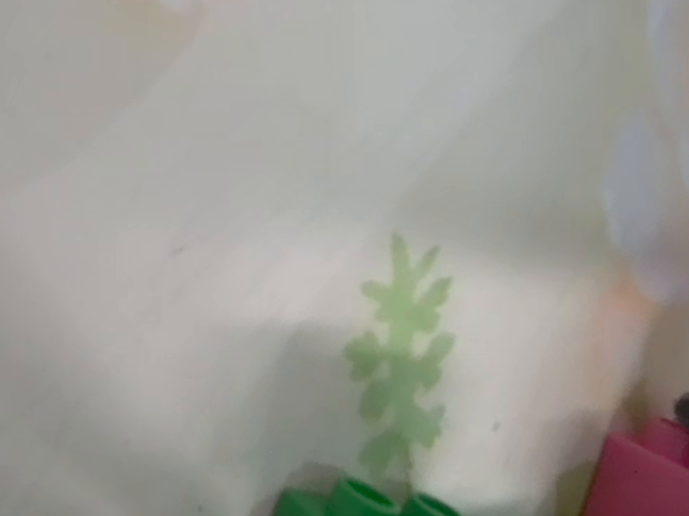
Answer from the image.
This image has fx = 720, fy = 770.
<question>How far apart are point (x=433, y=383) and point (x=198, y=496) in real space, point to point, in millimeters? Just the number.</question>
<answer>43</answer>
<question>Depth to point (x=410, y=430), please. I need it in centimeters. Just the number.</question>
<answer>12.0</answer>
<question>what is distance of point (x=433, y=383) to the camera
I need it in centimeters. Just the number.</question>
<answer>12.1</answer>
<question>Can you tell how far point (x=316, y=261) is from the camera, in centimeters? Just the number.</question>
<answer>9.9</answer>
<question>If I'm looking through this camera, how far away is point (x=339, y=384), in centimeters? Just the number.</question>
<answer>10.7</answer>
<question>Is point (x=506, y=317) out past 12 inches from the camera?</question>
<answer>No.</answer>
